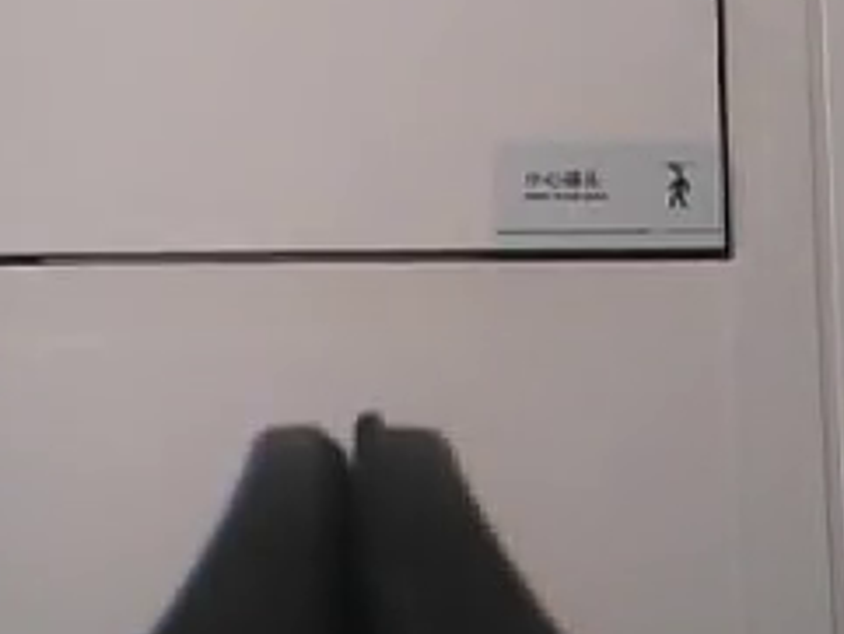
I'd like to know the width of the small sign.
a: 6.8 cm
b: 9.7 cm
Answer: a
how long the small sign is?
a: 14.7 cm
b: 8.3 cm
c: 26.1 cm
Answer: a
